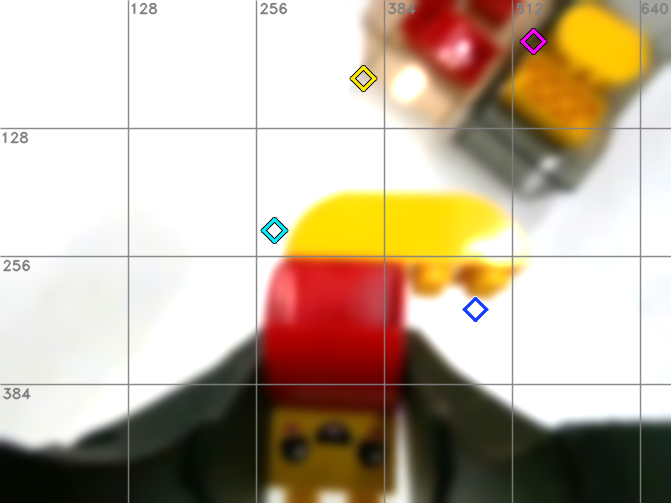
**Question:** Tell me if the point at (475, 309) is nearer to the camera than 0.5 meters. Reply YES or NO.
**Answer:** YES

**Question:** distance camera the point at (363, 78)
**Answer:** Somewhere near 0.365 meters.

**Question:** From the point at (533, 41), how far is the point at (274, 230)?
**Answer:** Straight line: 0.216 meters.

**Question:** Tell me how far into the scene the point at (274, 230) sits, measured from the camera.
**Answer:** It's about 0.358 meters away.

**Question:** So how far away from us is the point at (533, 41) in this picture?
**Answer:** The depth is 0.351 meters.

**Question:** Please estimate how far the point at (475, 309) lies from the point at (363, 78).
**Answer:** I'd say 0.178 meters.

